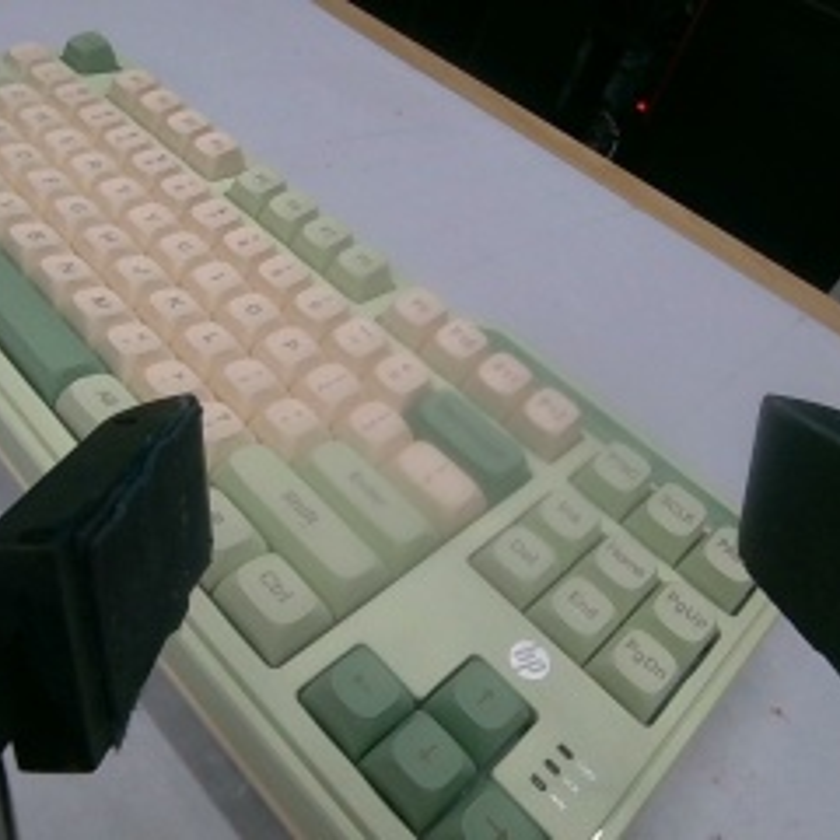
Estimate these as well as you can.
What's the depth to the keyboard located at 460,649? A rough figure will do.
18cm.

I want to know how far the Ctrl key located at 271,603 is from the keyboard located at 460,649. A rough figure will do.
5cm.

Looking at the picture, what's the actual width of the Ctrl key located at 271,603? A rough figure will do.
2cm.

